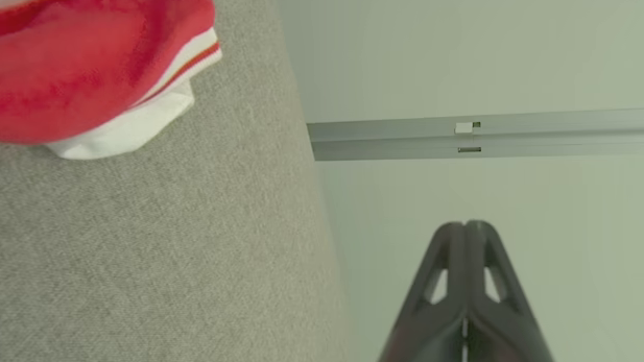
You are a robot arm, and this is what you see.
(1) Tell me how far into the scene the surface at (583, 299) sits, measured from the camera. Give it in mm. Return JSON.
Solution: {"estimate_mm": 756}
(2) Tell me how far into the scene the surface at (359, 31) sits, measured from the camera. Give it in mm. Return JSON.
Solution: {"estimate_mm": 667}
(3) Tell me how far into the scene the surface at (181, 11) sits, measured from the camera. Give it in mm. Return JSON.
Solution: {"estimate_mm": 167}
(4) Tell me how far into the scene the surface at (66, 203) sits, measured from the camera. Give it in mm. Return JSON.
Solution: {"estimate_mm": 191}
(5) Tell me how far into the scene the surface at (484, 48) sits, measured from the camera. Give it in mm. Return JSON.
Solution: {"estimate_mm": 622}
